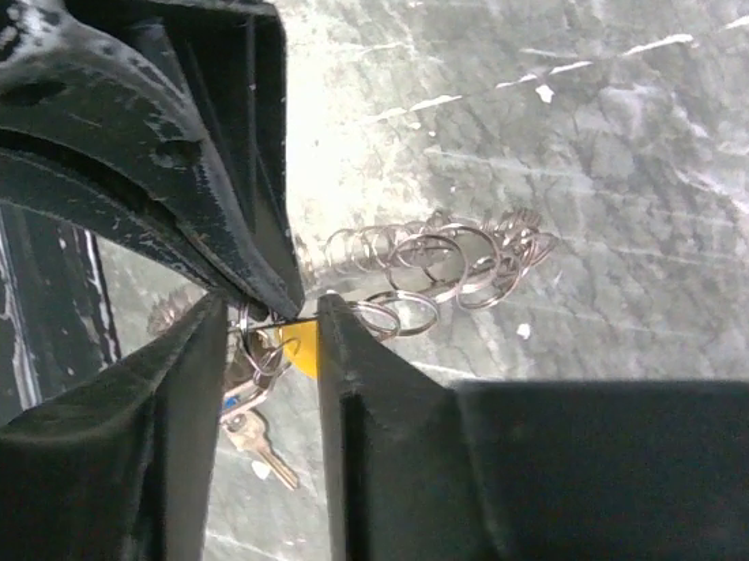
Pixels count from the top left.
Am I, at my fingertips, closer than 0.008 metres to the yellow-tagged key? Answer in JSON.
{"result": false}

